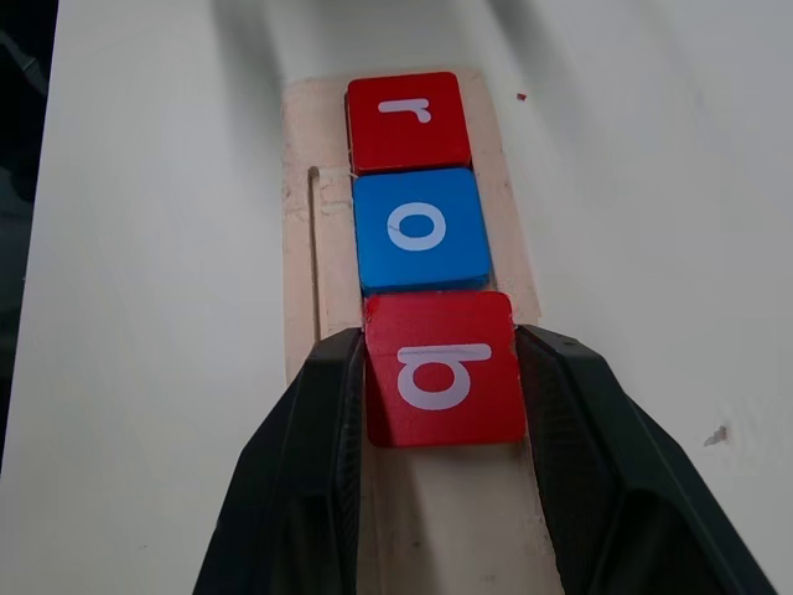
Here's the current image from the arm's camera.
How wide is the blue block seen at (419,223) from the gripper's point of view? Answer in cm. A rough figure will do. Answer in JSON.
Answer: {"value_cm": 3}
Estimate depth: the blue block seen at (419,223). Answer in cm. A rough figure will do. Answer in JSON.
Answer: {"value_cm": 11}
